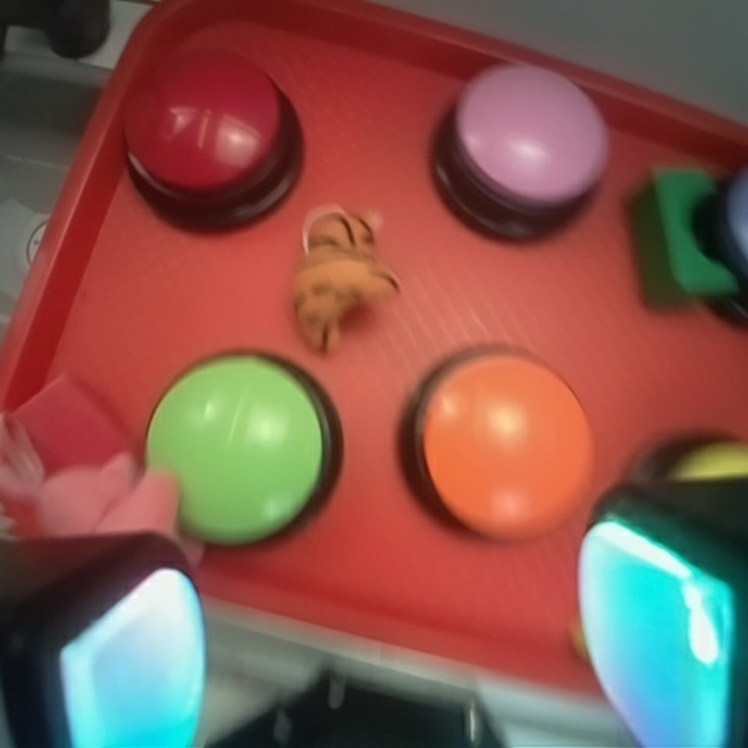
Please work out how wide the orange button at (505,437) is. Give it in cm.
My estimate is 7.2 cm.

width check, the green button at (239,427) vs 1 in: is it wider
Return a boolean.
True

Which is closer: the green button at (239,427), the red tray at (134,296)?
The green button is nearer the lens.

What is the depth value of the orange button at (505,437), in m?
Roughly 0.215 m.

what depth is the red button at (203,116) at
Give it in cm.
Estimated at 22.1 cm.

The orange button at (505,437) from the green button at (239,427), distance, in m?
About 0.109 m.

